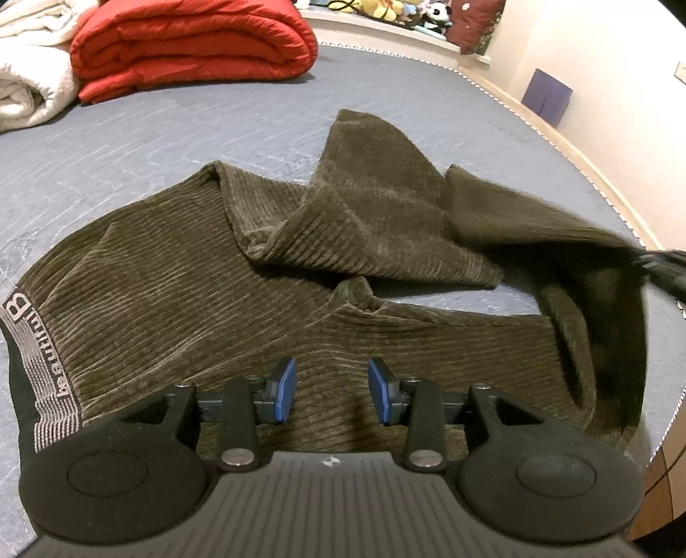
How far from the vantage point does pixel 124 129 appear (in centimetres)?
42.1

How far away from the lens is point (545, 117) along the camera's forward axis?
1.001m

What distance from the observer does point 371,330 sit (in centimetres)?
25.6

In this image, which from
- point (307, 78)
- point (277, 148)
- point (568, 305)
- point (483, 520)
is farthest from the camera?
point (307, 78)

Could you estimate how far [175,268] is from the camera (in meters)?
0.265

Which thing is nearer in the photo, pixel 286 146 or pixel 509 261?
pixel 509 261

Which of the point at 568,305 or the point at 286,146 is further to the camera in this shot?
the point at 286,146

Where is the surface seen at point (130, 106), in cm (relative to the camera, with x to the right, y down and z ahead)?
(-40.9, -36.7, 48.0)

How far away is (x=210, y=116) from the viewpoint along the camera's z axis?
1.571 ft

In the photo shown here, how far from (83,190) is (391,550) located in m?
0.474

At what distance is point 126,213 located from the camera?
289 millimetres

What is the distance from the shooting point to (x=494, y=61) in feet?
3.677

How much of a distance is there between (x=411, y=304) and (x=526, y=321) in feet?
0.442

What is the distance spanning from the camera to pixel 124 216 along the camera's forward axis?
0.287 meters

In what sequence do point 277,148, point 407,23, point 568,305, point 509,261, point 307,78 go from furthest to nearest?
point 407,23 → point 307,78 → point 277,148 → point 509,261 → point 568,305

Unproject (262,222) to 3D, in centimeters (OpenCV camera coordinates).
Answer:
(-6.9, -6.3, 31.1)

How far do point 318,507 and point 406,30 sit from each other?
1.480 meters

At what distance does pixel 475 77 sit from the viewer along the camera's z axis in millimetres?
1081

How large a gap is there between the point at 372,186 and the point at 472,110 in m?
0.670

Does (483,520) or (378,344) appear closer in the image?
(483,520)

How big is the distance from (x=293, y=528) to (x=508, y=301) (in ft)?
1.164

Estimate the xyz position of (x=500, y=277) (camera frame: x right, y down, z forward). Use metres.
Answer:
(0.199, -0.010, 0.339)

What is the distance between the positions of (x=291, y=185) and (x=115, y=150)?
12.16 inches
